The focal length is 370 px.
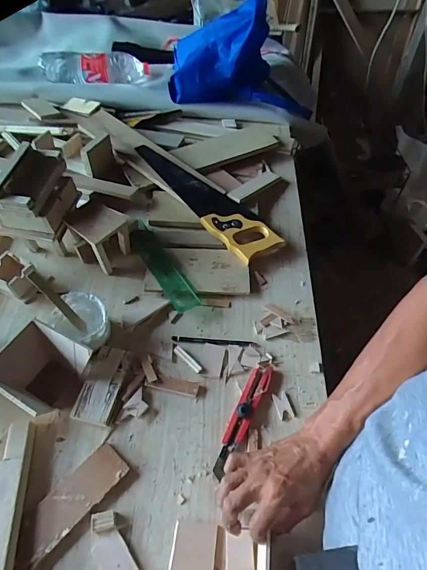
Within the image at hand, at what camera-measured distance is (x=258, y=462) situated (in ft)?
1.47

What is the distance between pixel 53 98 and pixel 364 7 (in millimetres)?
1974

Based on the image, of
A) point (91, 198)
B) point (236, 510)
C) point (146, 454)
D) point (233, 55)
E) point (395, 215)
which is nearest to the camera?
point (236, 510)

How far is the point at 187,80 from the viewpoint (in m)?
1.01

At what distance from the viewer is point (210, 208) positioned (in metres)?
0.77

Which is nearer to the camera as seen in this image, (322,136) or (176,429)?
(176,429)

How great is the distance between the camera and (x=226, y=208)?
771 millimetres

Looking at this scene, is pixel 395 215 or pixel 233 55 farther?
pixel 395 215

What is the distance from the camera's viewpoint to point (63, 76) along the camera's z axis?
3.776 feet

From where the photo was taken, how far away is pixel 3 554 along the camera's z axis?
436 mm

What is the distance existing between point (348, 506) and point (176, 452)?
261mm

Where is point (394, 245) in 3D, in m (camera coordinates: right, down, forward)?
(0.866, -0.188, 1.764)

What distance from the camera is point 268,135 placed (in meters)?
0.98

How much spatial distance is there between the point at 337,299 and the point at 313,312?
1329 mm

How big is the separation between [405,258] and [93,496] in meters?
1.75

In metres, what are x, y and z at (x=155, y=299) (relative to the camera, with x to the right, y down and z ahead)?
(-0.106, 0.026, 0.670)

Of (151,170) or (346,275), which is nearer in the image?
(151,170)

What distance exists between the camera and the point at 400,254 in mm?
1780

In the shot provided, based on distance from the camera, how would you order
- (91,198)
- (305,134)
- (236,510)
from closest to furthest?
1. (236,510)
2. (91,198)
3. (305,134)

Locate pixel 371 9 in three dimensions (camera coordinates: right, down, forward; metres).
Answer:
(0.900, -1.564, 2.098)

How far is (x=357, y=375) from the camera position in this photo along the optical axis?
0.42 metres

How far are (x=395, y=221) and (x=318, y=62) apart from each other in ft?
4.48
